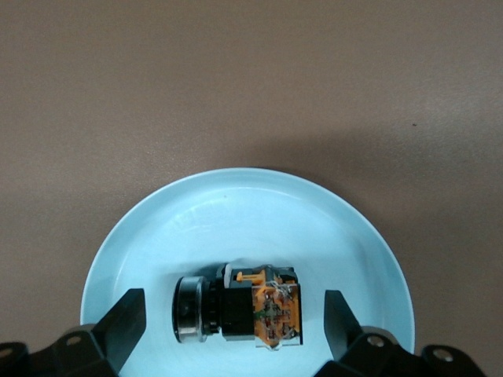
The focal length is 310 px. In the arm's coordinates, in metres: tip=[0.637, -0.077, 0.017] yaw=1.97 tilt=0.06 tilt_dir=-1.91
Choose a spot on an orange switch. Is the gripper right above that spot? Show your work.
Orange switch: pixel (240, 315)
Spot straight below the gripper: (234, 306)
Error right in the picture ≈ 0.004 m
Error up in the picture ≈ 0.001 m
Picture right, in the arm's axes = (cos(yaw), sin(yaw)) = (cos(1.97), sin(1.97)) = (-0.389, 0.921)
Picture up, in the arm's axes = (-sin(yaw), cos(yaw)) = (-0.921, -0.389)
Move = error right × picture right + error up × picture up = 0.004 × (-0.389, 0.921) + 0.001 × (-0.921, -0.389) = (-0.002, 0.003) m
New position = tip + move = (0.637, -0.077) + (-0.002, 0.003) = (0.635, -0.074) m
Length of the move = √((-0.002)² + 0.003²) = 0.004 m
Lined up (within 0.02 m)? 0.004 < 0.02, so yes
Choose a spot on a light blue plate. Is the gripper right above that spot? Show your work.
Light blue plate: pixel (236, 192)
Spot straight below the gripper: (234, 306)
Error right in the picture ≈ 0.002 m
Error up in the picture ≈ 0.062 m
Picture right, in the arm's axes = (cos(yaw), sin(yaw)) = (cos(1.97), sin(1.97)) = (-0.389, 0.921)
Picture up, in the arm's axes = (-sin(yaw), cos(yaw)) = (-0.921, -0.389)
Move = error right × picture right + error up × picture up = 0.002 × (-0.389, 0.921) + 0.062 × (-0.921, -0.389) = (-0.058, -0.022) m
New position = tip + move = (0.637, -0.077) + (-0.058, -0.022) = (0.579, -0.099) m
Length of the move = √((-0.058)² + (-0.022)²) = 0.062 m
Lined up (within 0.02 m)? 0.062 ≥ 0.02, so no
